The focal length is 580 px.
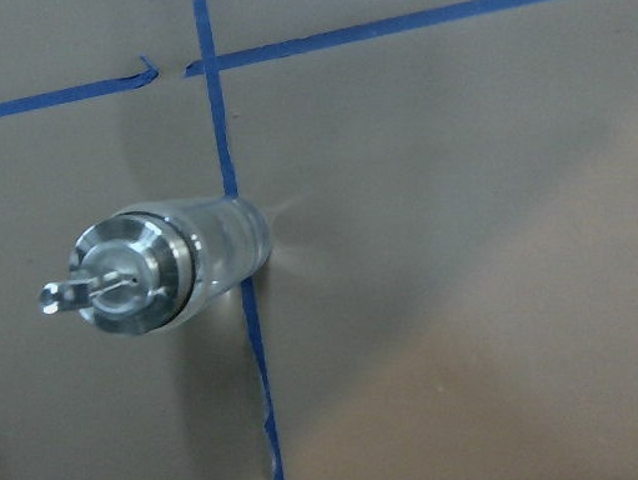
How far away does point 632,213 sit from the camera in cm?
38.0

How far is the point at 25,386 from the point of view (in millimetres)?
432

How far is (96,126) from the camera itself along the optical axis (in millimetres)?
403

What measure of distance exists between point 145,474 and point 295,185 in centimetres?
24.2

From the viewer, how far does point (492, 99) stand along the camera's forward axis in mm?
379

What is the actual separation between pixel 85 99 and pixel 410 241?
250 millimetres

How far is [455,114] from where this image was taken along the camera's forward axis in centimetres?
38.2

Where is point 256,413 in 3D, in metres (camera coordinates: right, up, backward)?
(-0.045, -0.124, -0.418)

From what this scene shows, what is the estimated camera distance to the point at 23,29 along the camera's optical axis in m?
0.400

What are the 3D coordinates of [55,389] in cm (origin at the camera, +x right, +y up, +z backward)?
(-19.8, -11.2, -43.0)

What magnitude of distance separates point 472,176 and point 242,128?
0.158m

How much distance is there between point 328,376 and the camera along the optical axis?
410 millimetres

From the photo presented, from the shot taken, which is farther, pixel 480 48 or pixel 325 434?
pixel 325 434

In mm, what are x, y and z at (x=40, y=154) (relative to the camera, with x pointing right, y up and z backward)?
(-203, 62, -409)

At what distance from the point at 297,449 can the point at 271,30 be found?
293 millimetres

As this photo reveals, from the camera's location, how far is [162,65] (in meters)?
0.394

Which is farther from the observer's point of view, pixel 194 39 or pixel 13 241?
pixel 13 241

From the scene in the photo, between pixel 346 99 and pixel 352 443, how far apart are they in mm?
239

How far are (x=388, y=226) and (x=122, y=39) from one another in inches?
8.94

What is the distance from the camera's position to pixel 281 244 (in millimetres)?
402

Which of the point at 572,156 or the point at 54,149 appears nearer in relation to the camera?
the point at 572,156
